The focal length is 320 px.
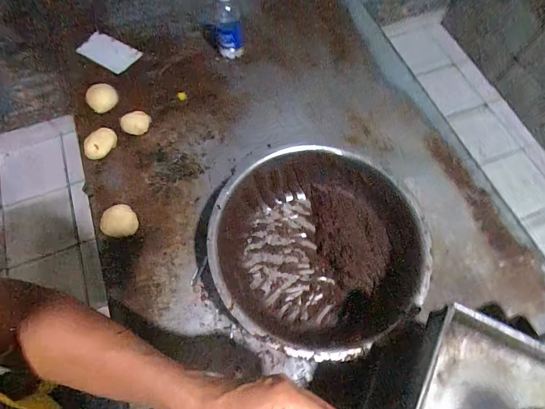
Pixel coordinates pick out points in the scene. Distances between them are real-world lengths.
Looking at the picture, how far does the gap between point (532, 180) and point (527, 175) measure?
1.12 inches

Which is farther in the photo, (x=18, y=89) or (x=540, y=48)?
(x=540, y=48)

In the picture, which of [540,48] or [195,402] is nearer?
[195,402]

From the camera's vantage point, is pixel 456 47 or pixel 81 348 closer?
pixel 81 348

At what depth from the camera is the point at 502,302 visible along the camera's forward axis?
0.60 m

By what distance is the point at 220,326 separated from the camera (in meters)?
0.58

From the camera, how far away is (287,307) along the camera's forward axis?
0.59 metres

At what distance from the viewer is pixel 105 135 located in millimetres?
699

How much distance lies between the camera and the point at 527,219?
4.711 feet

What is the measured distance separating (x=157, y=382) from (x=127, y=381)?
0.126 ft

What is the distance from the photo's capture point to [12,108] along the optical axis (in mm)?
1385

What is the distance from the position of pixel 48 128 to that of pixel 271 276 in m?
1.54

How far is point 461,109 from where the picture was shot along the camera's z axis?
1.57 m

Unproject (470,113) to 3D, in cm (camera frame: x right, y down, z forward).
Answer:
(95.4, -44.0, 155.8)

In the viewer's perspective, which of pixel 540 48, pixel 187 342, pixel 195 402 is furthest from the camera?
pixel 540 48

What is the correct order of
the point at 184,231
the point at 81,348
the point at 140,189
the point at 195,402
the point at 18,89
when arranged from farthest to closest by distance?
the point at 18,89, the point at 140,189, the point at 184,231, the point at 81,348, the point at 195,402

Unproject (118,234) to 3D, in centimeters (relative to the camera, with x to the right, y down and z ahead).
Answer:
(-31.3, 6.0, 65.4)

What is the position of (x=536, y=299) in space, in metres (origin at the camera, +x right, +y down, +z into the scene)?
(0.491, 0.176, 0.601)

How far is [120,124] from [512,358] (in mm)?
834

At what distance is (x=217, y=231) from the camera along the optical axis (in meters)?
0.53

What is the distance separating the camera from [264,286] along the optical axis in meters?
0.60

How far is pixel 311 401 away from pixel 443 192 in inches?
21.25

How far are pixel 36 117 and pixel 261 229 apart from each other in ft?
4.19
